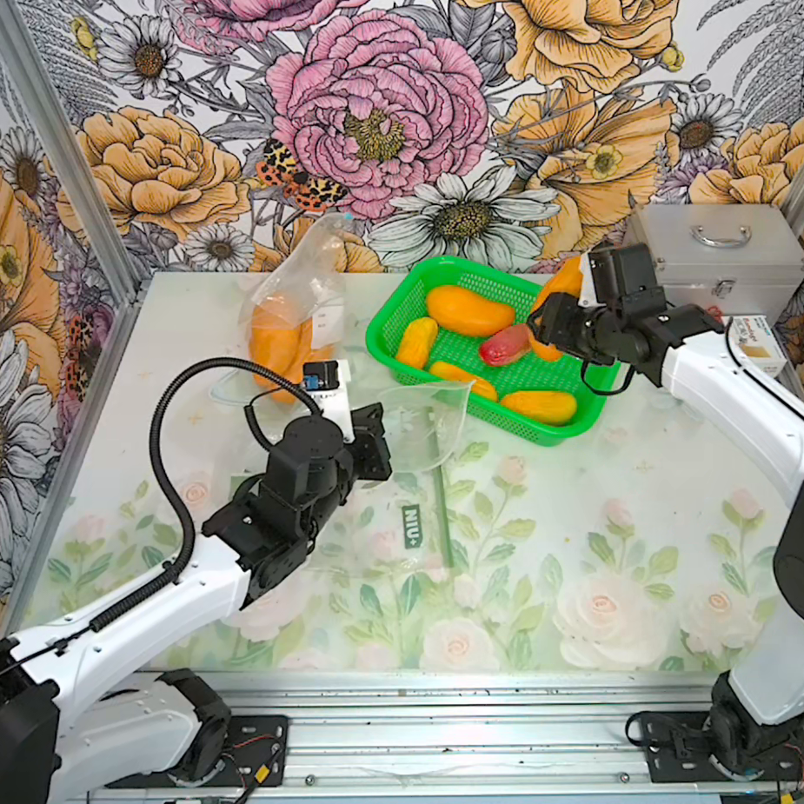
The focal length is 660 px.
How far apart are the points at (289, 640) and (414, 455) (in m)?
0.31
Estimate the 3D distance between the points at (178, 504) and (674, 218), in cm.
91.6
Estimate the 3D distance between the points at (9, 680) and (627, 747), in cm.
64.4
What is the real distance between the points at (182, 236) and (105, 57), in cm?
33.5
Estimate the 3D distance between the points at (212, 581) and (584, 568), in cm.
54.1
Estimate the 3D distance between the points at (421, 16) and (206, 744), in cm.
90.8
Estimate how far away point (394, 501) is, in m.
0.96
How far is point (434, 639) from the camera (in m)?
0.84
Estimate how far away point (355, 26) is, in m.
0.91
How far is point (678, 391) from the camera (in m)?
0.63
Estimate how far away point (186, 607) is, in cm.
52.4
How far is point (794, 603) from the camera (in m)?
0.52
